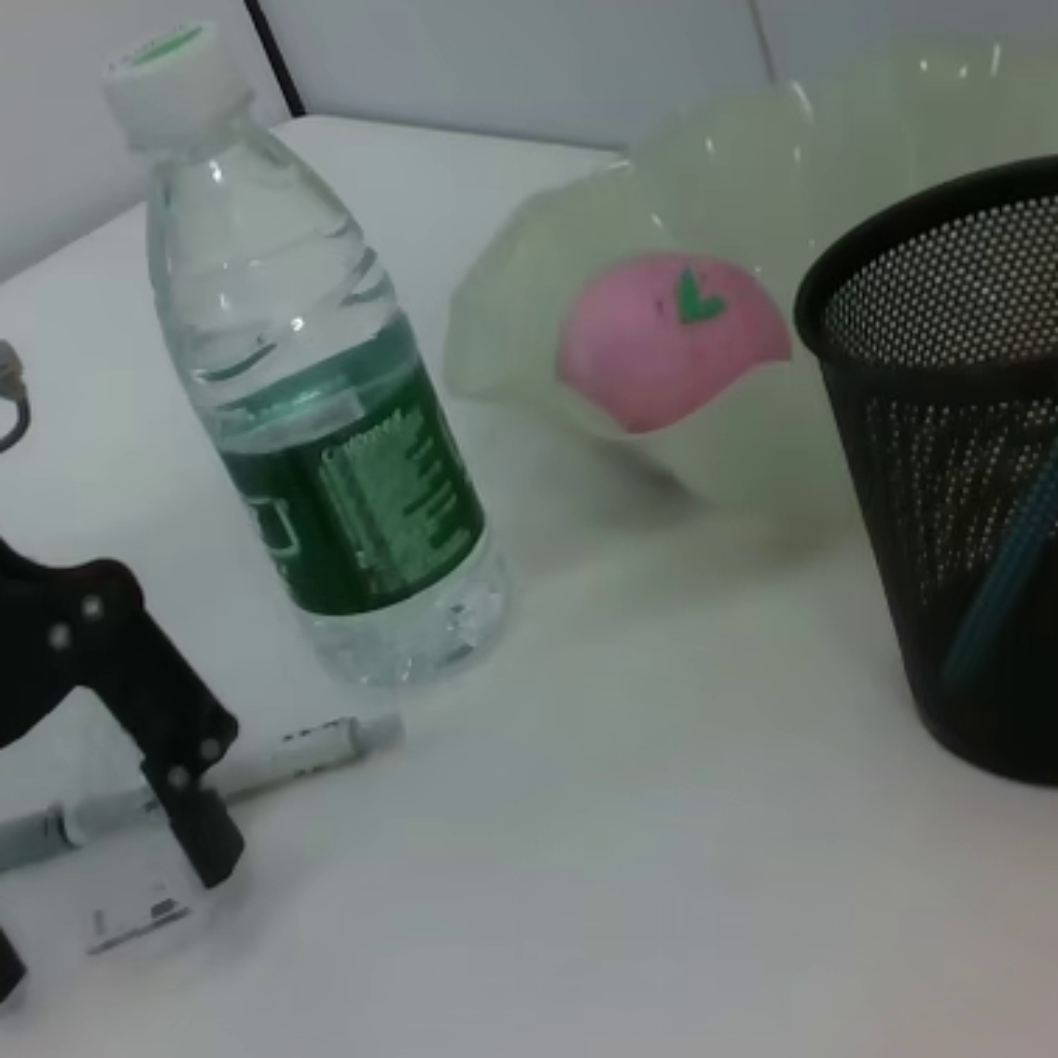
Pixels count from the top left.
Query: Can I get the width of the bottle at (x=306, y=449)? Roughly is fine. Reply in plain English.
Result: Maybe 58 mm.
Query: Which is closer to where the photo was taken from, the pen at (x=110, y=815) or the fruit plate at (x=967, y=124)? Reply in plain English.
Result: The pen is nearer the lens.
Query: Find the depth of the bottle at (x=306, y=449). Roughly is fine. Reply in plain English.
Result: Approximately 422 mm.
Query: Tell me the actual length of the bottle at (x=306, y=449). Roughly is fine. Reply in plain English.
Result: I'd say 179 mm.
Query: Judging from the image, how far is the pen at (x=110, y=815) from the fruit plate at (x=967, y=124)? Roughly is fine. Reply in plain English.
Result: About 340 mm.
